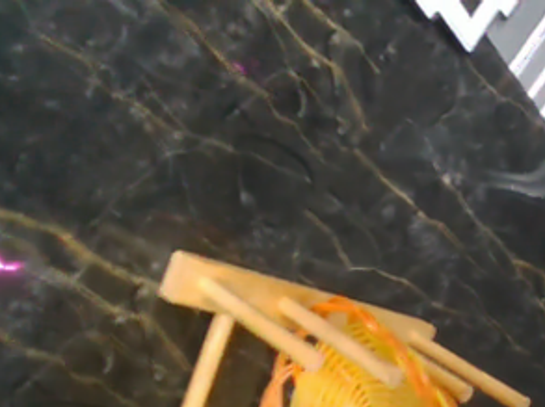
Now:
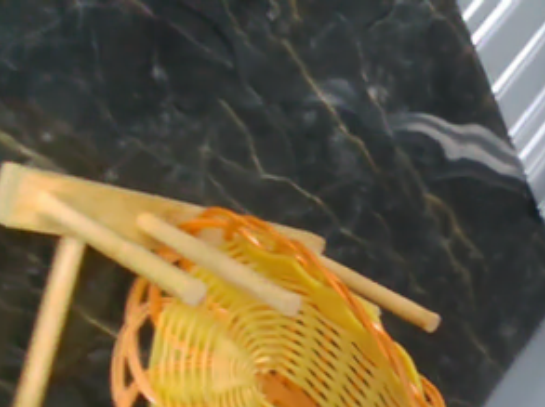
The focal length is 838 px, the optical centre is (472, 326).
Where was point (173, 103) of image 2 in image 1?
[262, 220]
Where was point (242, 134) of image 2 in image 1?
[326, 236]
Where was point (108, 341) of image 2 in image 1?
out of view
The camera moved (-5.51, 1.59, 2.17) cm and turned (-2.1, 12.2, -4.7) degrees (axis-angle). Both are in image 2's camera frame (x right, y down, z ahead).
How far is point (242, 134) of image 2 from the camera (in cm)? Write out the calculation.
In image 1: (326, 236)
Lens distortion: small
With the camera's turn undone = (326, 236) rotated by (2.1, -12.2, 4.7) degrees = (141, 178)
Disparity in x = 141 - 242 = -101 px
Pixels from centre = 141 - 472 = -331 px
Depth = (focal length * move right - pixels from centre * move ahead) / disparity = (838 * (-5.51) - (-331) * 2.17) / (-101) = (-4617.38 - (-718.27)) / (-101) = -3899.11 / (-101) = 38.6 cm
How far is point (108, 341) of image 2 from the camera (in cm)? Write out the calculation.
In image 1: out of view, so can't triangulate
Estimated depth ≈ 37.1 cm
